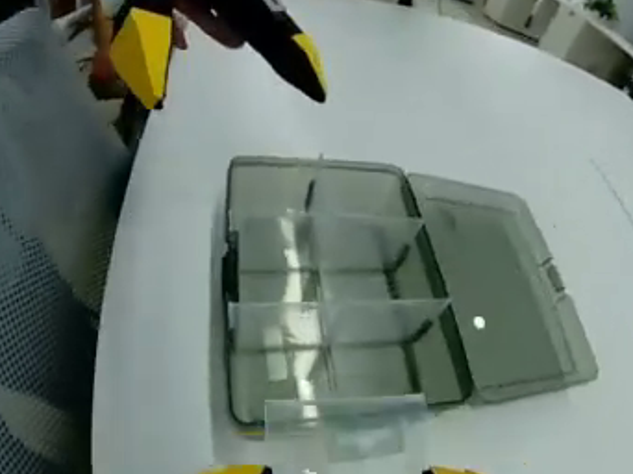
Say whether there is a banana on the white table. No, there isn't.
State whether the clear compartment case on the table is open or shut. Open
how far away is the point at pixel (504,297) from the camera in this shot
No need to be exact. 0.23 meters.
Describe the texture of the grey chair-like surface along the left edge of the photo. Mesh with tiny holes
